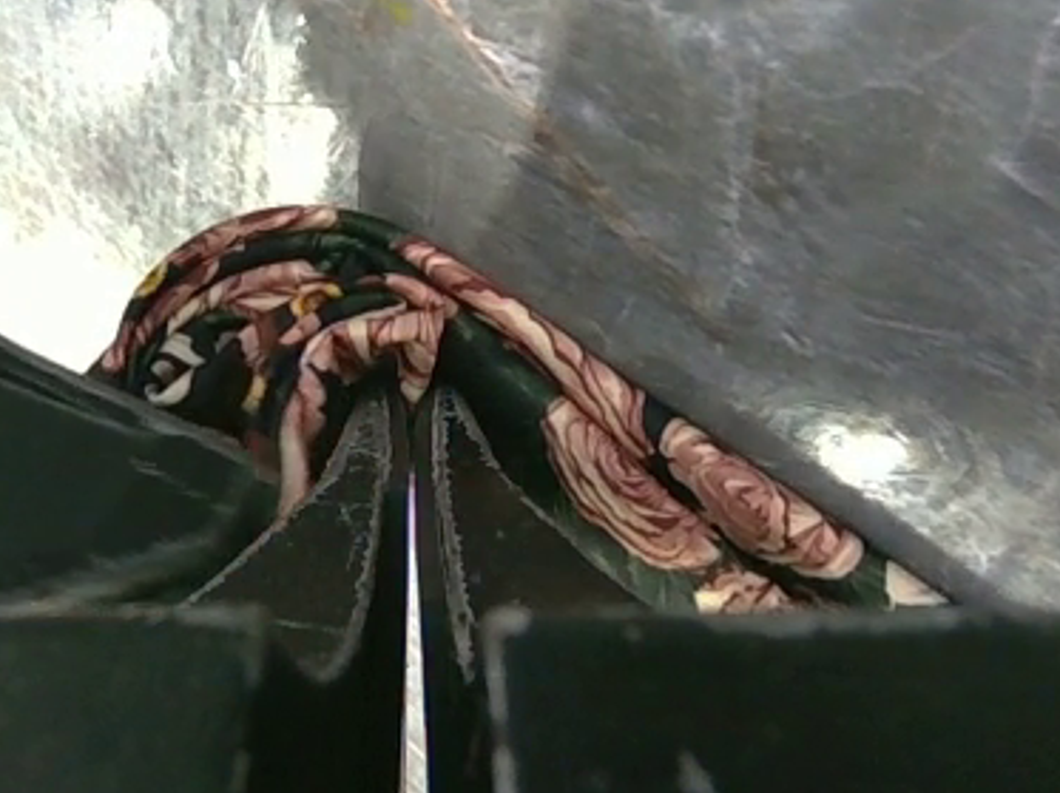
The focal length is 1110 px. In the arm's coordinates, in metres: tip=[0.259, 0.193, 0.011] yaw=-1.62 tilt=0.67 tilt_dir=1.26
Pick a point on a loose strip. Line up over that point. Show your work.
Loose strip: pixel (726, 510)
Going straight down, the gripper lands at: (451, 378)
Gap right in the picture ≈ 0.042 m
Gap up in the picture ≈ 0.012 m (as if seen from straight overhead; perspective puts the point's pixel below the landing spot)
Picture right, in the arm's axes = (cos(yaw), sin(yaw)) = (cos(-1.62), sin(-1.62)) = (-0.049, -0.999)
Picture up, in the arm's axes = (-sin(yaw), cos(yaw)) = (0.999, -0.049)
Move = gap right · picture right + gap up · picture up = 0.042 · (-0.049, -0.999) + 0.012 · (0.999, -0.049) = (0.010, -0.043) m
New position = tip + move = (0.259, 0.193) + (0.010, -0.043) = (0.269, 0.150) m
Length of the move = √(0.010² + (-0.043)²) = 0.044 m
Lined up before moving (within 0.02 m)? 0.044 ≥ 0.02, so no
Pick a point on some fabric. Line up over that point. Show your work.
Fabric: pixel (282, 297)
Going straight down, the gripper lands at: (451, 378)
Gap right in the picture ≈ -0.017 m
Gap up in the picture ≈ 0.017 m
Picture right, in the arm's axes = (cos(yaw), sin(yaw)) = (cos(-1.62), sin(-1.62)) = (-0.049, -0.999)
Picture up, in the arm's axes = (-sin(yaw), cos(yaw)) = (0.999, -0.049)
Move = gap right · picture right + gap up · picture up = -0.017 · (-0.049, -0.999) + 0.017 · (0.999, -0.049) = (0.018, 0.016) m
New position = tip + move = (0.259, 0.193) + (0.018, 0.016) = (0.277, 0.209) m
Length of the move = √(0.018² + 0.016²) = 0.024 m
Lined up before moving (within 0.02 m)? 0.024 ≥ 0.02, so no
